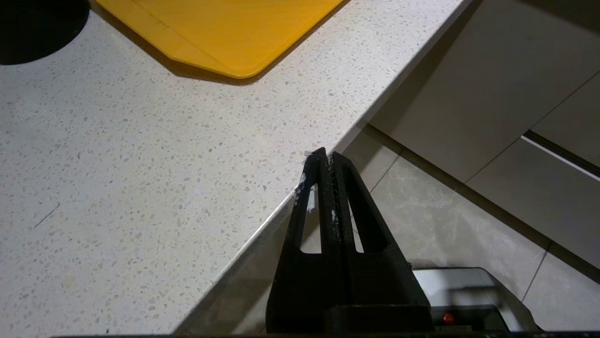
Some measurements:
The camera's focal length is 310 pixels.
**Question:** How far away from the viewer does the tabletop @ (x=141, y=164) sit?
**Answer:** around 0.278 meters

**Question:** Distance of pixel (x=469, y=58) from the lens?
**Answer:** around 0.701 meters

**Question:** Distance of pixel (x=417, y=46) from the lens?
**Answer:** around 0.331 meters

